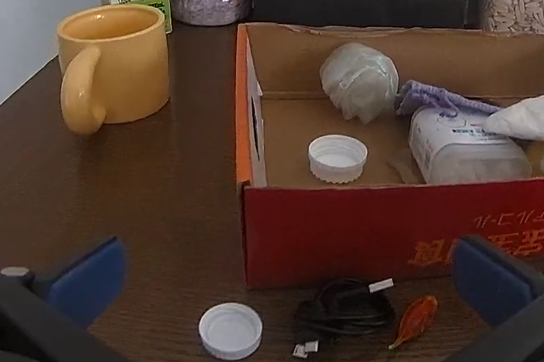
- Please report the distance between the lens and the yellow mug.
[a] 0.712 m [b] 1.311 m [c] 0.387 m [d] 0.210 m
- [c]
- For a two-finger grasp, how wide is the bath puff?
[a] 0.036 m [b] 0.058 m
- [b]
- Could you estimate how far the white cap is from the camera?
[a] 0.652 m [b] 0.353 m
- [b]
- If you measured straight from the wipes pack at (465, 147) to the white cap at (338, 159) with a ruler, what would you get?
[a] 0.186 m [b] 0.089 m
- [b]
